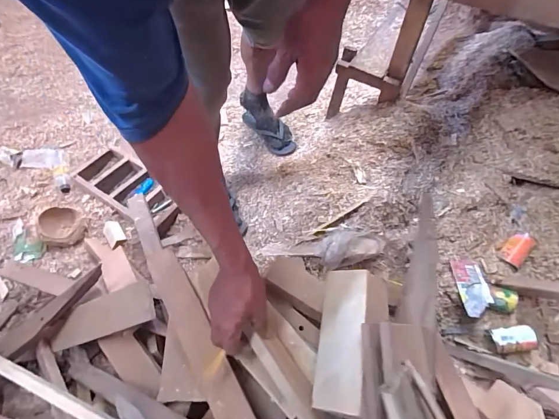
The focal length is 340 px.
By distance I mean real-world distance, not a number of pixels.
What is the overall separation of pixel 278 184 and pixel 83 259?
61.3cm

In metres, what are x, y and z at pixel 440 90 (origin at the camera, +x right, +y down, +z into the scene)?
(0.546, -0.413, 1.228)

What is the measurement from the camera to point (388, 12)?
1.146m

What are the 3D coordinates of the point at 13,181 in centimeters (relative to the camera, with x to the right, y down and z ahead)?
(-92.2, -9.7, 110.1)

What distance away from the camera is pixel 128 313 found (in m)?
0.664

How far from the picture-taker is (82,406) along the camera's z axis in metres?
0.601

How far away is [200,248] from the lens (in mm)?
1004

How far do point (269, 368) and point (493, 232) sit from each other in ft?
2.400

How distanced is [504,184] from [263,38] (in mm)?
730

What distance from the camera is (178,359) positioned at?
24.75 inches

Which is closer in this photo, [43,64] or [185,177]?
[185,177]

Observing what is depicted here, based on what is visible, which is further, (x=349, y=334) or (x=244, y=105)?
(x=244, y=105)

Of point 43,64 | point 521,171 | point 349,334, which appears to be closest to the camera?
point 349,334

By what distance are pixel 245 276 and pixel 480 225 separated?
2.411 feet

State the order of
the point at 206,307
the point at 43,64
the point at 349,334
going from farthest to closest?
1. the point at 43,64
2. the point at 206,307
3. the point at 349,334

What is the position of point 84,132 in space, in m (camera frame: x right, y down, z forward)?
(-0.747, -0.294, 1.236)

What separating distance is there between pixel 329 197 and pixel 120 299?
541mm

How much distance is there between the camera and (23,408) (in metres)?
0.769

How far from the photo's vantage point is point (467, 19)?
1649 millimetres

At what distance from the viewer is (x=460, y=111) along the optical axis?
3.532 feet

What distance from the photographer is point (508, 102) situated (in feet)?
3.316

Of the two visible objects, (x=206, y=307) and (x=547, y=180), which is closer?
(x=206, y=307)

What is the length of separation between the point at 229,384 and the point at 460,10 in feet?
6.210
